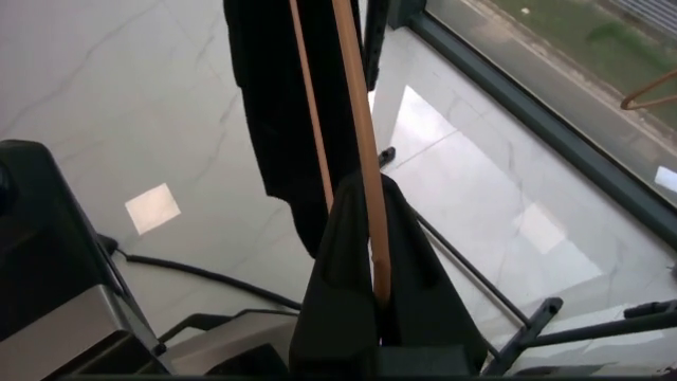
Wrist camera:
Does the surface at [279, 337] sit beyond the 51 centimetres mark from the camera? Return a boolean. True
